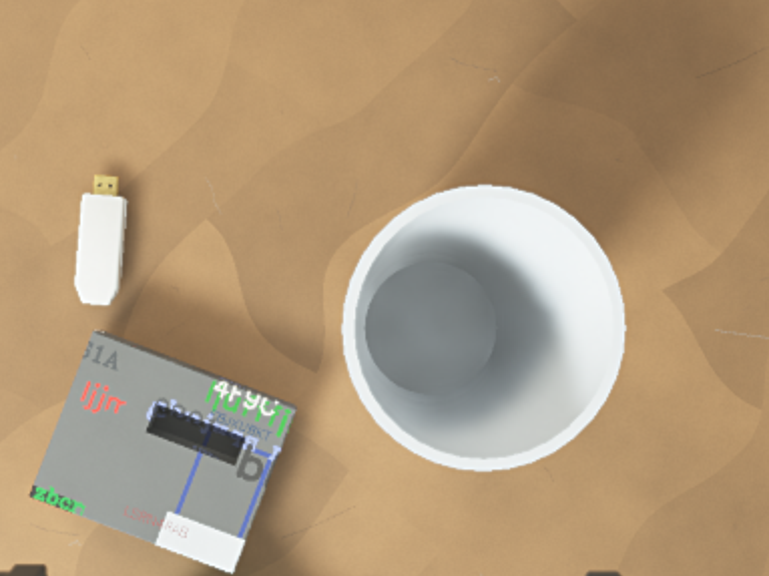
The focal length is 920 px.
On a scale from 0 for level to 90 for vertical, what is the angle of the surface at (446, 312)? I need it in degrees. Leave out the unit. 0
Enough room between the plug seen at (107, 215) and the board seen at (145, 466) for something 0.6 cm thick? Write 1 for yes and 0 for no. 1
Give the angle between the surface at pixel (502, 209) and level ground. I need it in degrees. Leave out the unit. 82
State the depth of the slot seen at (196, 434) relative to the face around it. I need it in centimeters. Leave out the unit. 1.6
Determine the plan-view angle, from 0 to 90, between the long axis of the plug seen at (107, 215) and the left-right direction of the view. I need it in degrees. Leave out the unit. 85
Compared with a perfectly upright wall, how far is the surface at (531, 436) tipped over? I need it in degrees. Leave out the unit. 8
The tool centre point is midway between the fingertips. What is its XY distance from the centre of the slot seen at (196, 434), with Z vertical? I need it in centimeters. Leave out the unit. 3.3
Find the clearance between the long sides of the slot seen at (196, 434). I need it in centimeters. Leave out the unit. 1.0
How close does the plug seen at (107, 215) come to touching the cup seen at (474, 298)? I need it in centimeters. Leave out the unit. 8.0
